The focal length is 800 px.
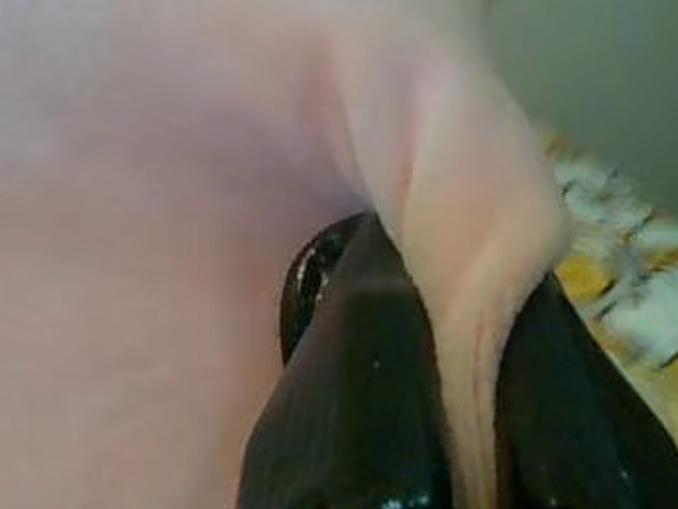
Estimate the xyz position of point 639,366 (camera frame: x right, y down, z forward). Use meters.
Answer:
(0.232, 0.086, 0.614)

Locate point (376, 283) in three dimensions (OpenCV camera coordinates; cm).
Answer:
(0.3, 0.2, 6.9)

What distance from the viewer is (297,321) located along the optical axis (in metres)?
0.08

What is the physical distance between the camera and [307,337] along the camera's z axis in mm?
67

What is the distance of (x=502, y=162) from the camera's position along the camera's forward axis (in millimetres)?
73

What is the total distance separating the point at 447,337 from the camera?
2.60 inches

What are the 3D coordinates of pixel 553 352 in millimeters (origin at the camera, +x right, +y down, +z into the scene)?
(17, 8, 63)

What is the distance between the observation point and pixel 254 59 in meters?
0.10

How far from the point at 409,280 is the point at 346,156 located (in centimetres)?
2.2

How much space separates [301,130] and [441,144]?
0.02 m

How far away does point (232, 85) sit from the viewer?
3.88 inches

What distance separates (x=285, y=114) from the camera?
0.313ft

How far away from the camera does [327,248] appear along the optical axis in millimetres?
83

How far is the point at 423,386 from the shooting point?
0.198 feet
